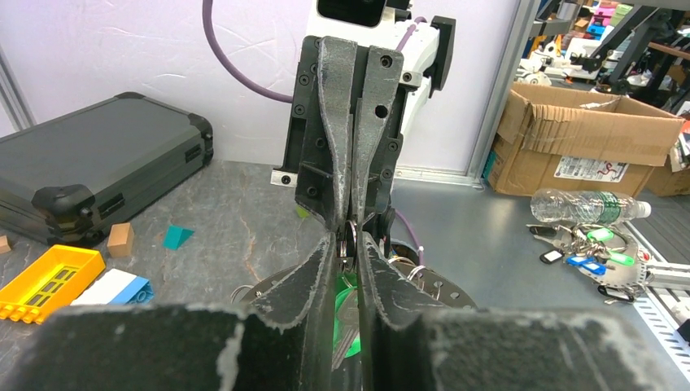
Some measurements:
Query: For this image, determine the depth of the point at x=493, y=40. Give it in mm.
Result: 648
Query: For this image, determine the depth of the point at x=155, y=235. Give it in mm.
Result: 563
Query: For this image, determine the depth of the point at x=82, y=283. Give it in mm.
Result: 460
